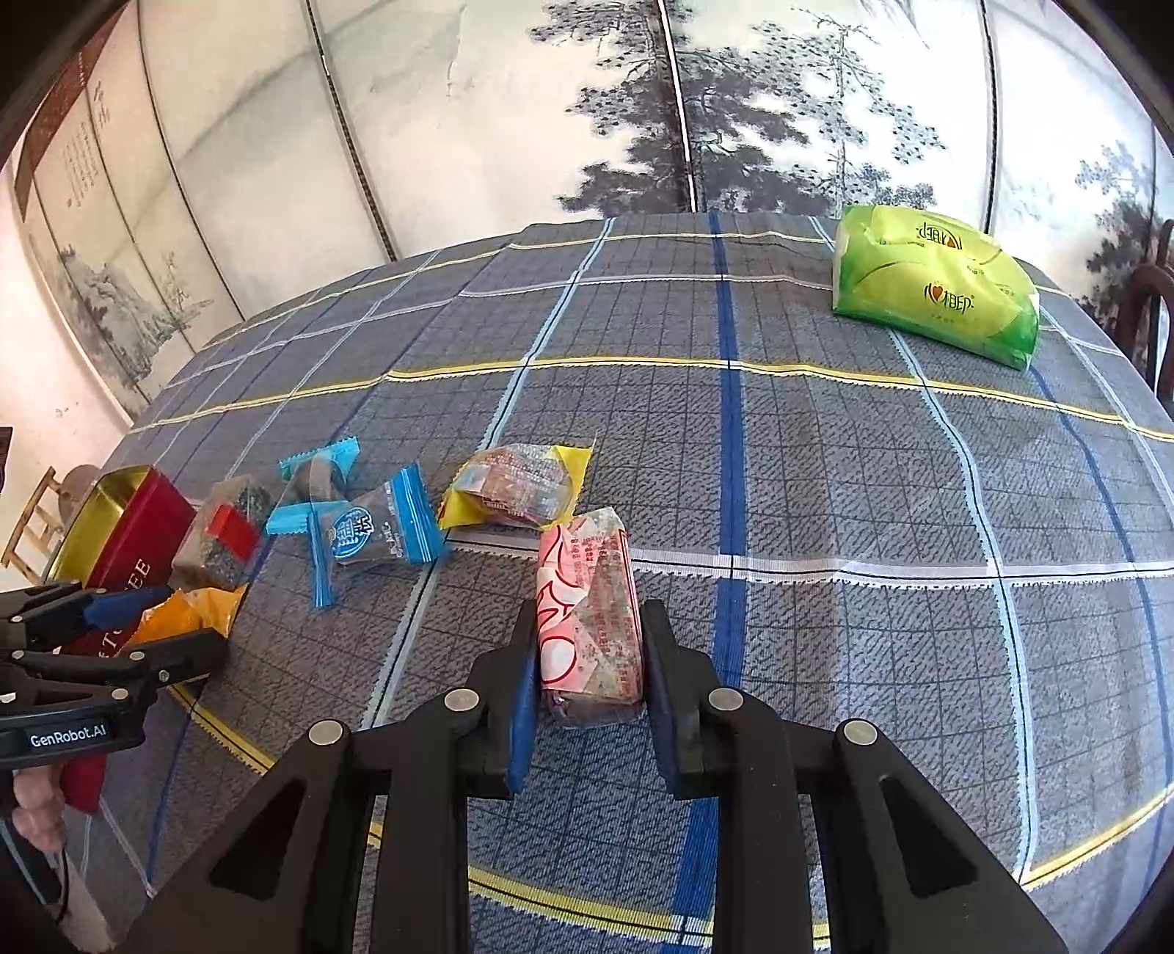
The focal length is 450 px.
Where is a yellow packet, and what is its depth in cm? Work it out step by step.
Position in the image: (515, 485)
Edge pixels: (450, 486), (582, 486)
Size in pixels = 582 − 450 = 132 px
Actual size ≈ 4.6 cm
Depth = focal length × actual size ÷ size in pixels = 450 × 4.6 ÷ 132 = 15.7 cm
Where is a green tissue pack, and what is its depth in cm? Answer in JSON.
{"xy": [910, 269], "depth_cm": 17.3}
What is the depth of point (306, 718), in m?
0.123
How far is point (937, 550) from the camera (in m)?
0.121
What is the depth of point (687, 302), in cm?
25.2
